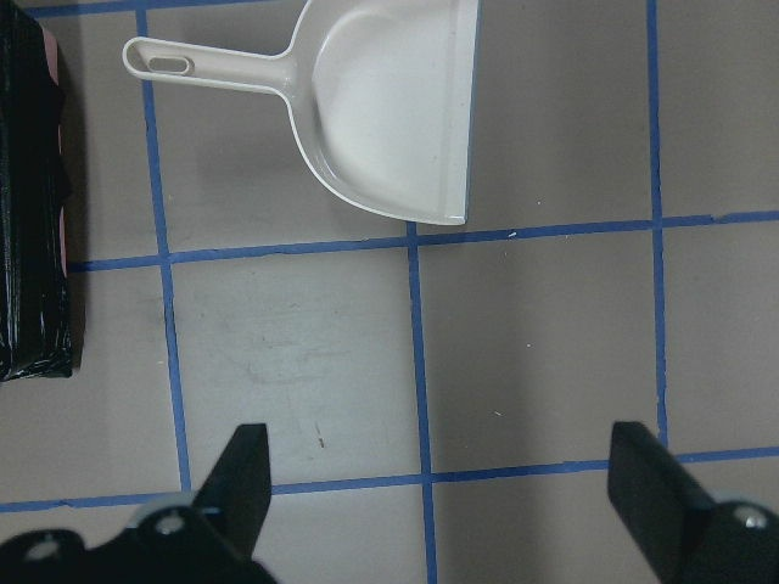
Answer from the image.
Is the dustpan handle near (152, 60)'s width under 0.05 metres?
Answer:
yes
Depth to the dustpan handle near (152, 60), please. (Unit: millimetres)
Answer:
449 millimetres or so.
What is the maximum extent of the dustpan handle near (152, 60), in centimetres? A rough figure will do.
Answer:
Around 13 centimetres long.
